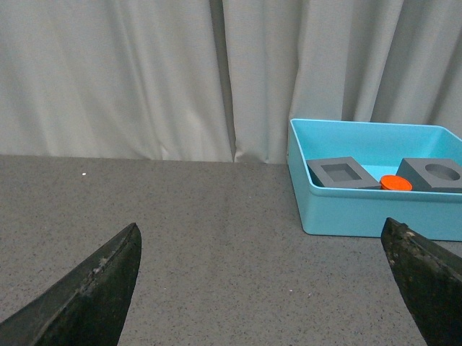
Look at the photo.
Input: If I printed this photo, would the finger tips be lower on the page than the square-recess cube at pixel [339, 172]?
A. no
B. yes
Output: B
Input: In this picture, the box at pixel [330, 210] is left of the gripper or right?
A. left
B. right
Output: B
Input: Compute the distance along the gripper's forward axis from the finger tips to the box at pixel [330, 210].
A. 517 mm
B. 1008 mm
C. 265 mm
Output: C
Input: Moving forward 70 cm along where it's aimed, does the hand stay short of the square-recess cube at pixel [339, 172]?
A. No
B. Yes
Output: A
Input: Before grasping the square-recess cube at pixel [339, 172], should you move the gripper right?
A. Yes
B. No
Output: A
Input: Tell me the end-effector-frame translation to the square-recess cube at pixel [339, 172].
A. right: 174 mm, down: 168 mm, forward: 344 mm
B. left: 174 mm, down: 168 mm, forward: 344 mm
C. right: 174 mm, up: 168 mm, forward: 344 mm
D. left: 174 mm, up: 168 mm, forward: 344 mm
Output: A
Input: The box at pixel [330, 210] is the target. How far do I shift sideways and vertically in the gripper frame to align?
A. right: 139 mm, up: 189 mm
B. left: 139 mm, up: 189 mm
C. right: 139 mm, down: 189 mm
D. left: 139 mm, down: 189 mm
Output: C
